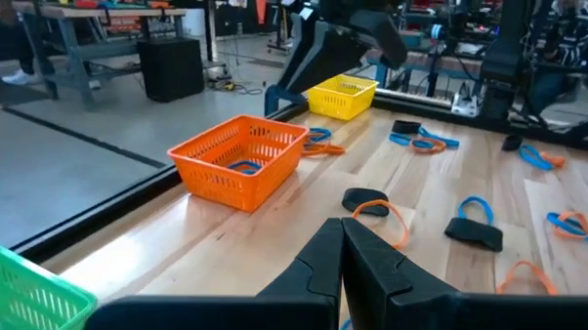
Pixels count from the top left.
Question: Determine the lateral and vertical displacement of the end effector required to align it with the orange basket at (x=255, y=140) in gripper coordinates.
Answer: left: 9.8 centimetres, down: 5.0 centimetres

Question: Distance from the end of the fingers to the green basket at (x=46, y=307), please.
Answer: 21.3 centimetres

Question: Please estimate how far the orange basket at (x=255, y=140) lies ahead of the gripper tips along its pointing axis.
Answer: 35.7 centimetres

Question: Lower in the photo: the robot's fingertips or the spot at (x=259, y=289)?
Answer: the spot at (x=259, y=289)

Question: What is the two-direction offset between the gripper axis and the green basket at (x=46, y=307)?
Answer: left: 18.2 centimetres, down: 9.1 centimetres

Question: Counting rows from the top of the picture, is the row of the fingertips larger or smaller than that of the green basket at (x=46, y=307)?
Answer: smaller

